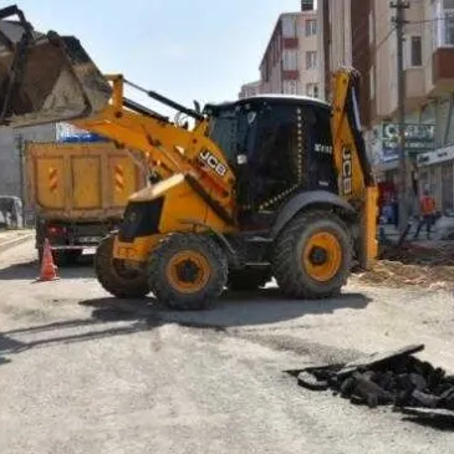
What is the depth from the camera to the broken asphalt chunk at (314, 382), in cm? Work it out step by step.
Edge pixels: (296, 376), (328, 388)
Real size parallel to the image plane: about 28.2 cm
Size in the image = sqrt((328 - 296)^2 + (388 - 376)^2) = 34 px
Focal length: about 920 px
Distance = focal length * real size / size in the image = 920 * 28.2 / 34 = 763.1 cm
